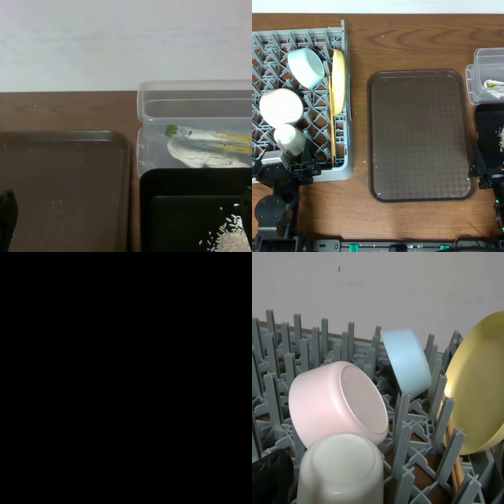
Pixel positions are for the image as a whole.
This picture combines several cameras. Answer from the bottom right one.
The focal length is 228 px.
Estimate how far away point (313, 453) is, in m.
0.161
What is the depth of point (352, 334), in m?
0.457
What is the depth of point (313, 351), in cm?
43.4
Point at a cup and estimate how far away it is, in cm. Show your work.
Position in the image: (341, 469)
Edge pixels: (300, 469), (383, 469)
Apparent size = 383 − 300 = 83 px
Real size ≈ 5.6 cm
Depth = focal length × real size ÷ apparent size = 228 × 5.6 ÷ 83 = 15.4 cm
